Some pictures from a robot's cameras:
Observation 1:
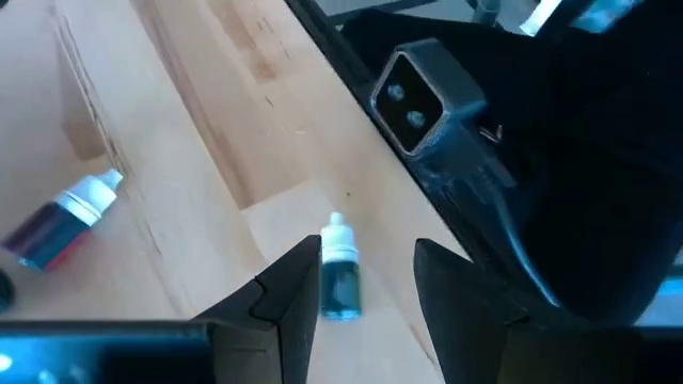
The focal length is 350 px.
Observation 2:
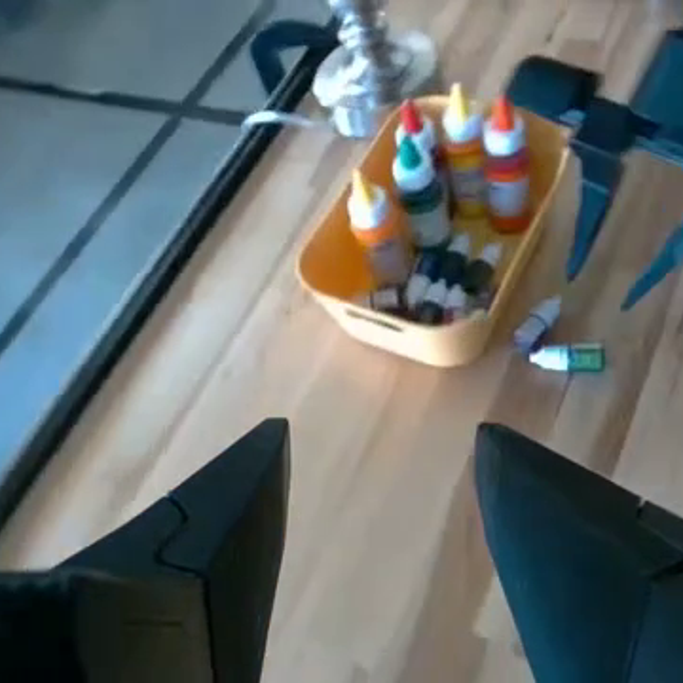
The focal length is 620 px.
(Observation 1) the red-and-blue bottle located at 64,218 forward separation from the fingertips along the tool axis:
3.5 cm
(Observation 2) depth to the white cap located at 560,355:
42.4 cm
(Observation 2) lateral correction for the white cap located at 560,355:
right
